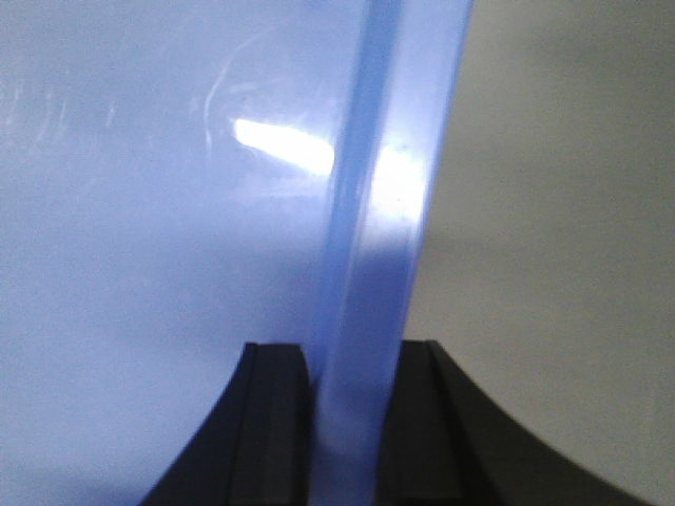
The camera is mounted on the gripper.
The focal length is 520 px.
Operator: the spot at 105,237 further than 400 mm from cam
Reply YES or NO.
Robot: NO
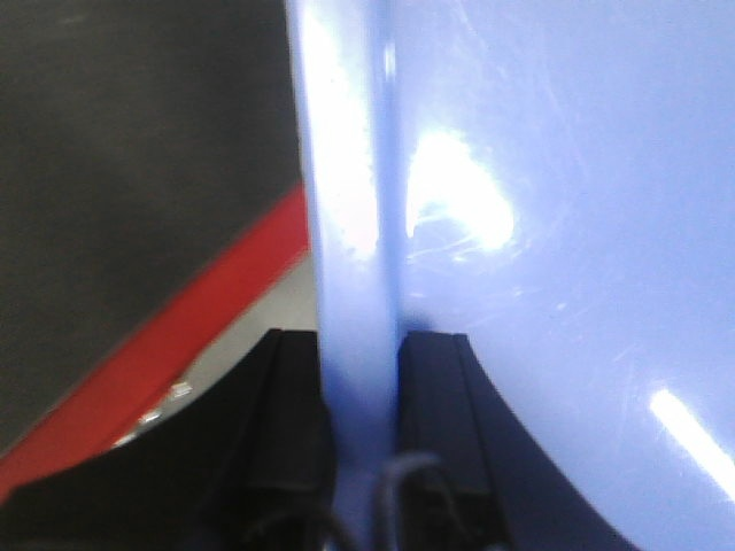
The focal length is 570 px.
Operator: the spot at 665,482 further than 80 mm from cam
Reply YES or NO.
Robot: YES
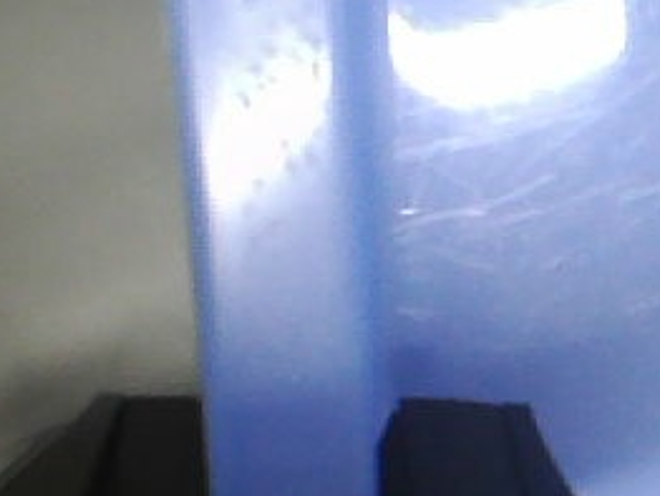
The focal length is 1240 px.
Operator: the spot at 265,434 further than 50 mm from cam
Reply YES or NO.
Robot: YES
